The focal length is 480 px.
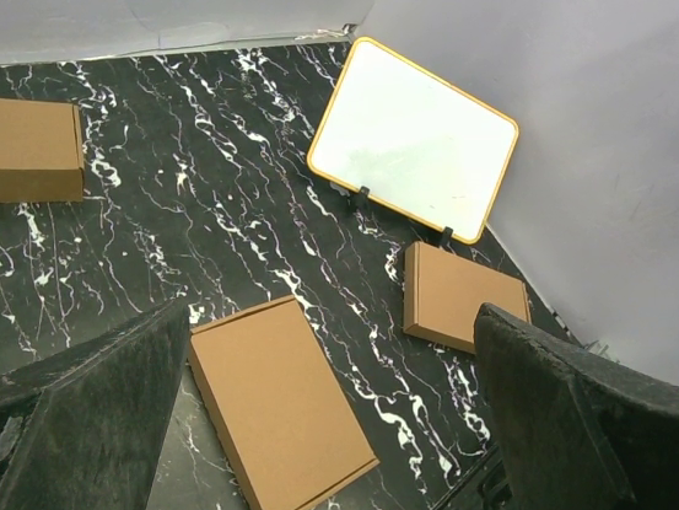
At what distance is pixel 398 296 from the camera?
668 millimetres

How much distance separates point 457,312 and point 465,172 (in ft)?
0.732

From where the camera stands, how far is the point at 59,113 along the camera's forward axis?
1.689ft

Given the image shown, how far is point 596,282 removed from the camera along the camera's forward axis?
0.771 metres

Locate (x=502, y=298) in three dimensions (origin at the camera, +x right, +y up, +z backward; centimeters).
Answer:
(24.3, -6.4, -71.7)

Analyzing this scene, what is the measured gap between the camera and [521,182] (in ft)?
2.679

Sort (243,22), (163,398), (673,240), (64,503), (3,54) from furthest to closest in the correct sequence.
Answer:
(243,22) → (673,240) → (3,54) → (163,398) → (64,503)

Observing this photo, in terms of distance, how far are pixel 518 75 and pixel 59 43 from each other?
0.667m

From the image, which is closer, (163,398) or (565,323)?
(163,398)

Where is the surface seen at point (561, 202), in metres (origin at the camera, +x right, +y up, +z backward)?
(0.358, 0.085, -0.775)

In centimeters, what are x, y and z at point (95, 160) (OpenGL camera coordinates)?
(-29.0, 11.2, -56.4)

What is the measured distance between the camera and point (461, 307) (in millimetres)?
670

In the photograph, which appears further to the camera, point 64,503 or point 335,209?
point 335,209

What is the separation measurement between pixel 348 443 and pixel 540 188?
20.97 inches

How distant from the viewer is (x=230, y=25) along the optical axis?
0.767 m

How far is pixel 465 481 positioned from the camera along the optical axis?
575 mm

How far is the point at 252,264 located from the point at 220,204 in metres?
0.092

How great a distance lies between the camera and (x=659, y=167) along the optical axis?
0.657m

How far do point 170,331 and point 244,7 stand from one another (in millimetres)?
758

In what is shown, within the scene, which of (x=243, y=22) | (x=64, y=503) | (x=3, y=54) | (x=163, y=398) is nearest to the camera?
(x=64, y=503)

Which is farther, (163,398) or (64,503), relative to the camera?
(163,398)

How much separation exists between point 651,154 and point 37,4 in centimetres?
81.2

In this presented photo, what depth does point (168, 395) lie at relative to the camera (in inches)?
5.20
